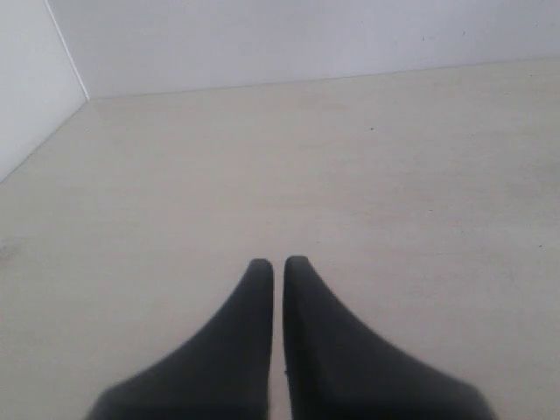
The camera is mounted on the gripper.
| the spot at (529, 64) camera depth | 22.4 in |
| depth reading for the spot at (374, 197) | 14.9 in |
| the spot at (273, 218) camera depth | 14.5 in |
